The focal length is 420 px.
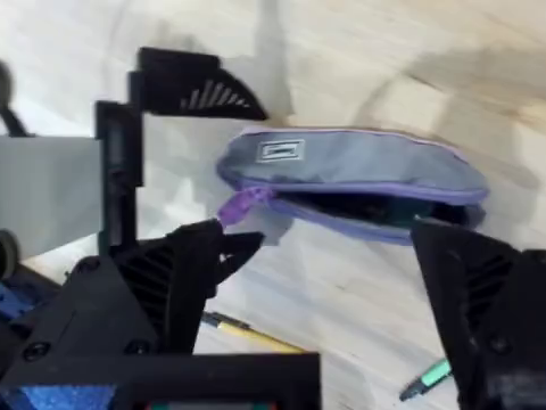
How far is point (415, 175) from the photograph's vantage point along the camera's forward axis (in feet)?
0.902

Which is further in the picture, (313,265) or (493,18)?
(313,265)

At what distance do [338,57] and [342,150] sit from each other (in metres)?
0.099

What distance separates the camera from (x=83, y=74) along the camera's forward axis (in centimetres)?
45.1

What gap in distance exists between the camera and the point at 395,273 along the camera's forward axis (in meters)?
0.395

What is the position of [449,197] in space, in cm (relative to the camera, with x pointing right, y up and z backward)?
(11.4, 0.5, -25.8)

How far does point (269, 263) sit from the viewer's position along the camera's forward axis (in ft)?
1.433

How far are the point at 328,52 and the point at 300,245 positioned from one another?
0.186 metres

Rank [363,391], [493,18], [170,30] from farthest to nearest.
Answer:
[363,391], [170,30], [493,18]

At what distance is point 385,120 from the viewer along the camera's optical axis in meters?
0.363

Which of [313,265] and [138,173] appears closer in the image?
[138,173]

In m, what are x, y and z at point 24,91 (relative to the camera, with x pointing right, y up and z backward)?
(-0.269, 0.124, -0.479)

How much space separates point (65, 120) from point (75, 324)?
40.7 centimetres

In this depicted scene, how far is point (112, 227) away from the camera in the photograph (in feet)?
0.867

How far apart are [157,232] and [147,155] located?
8.5cm

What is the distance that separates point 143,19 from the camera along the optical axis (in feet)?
1.358

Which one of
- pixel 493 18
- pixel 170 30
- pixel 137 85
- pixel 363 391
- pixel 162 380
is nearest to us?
pixel 162 380

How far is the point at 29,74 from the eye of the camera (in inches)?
18.56

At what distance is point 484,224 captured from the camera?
35.8 centimetres

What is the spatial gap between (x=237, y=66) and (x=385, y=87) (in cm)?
14.0

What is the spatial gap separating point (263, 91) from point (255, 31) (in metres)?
0.054

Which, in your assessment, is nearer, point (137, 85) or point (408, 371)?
point (137, 85)

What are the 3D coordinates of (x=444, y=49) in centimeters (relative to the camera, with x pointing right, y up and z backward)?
(14.3, 13.0, -33.4)
